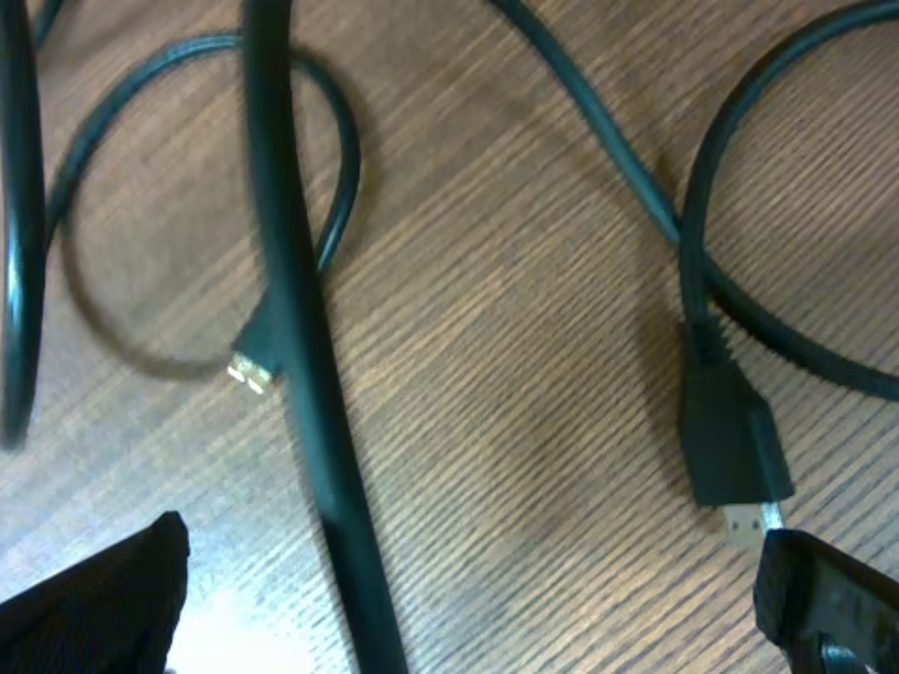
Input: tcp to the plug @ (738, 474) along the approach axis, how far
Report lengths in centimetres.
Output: Approx. 3.4 cm
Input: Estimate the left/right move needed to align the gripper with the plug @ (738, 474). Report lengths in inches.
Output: Right by 2.2 in
